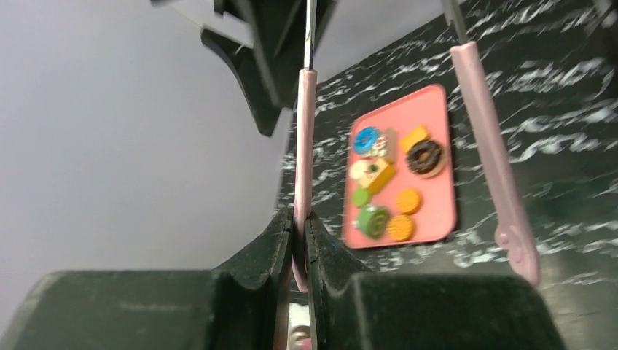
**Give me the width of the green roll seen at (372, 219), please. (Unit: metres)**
~0.054 metres

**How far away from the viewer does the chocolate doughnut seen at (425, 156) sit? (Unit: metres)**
~0.546 metres

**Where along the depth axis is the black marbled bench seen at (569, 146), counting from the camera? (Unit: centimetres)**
~41.3 centimetres

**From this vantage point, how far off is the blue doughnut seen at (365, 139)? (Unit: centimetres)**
~66.3 centimetres

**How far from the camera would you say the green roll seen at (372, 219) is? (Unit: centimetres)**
~55.4 centimetres

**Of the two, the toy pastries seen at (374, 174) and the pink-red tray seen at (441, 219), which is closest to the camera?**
the pink-red tray

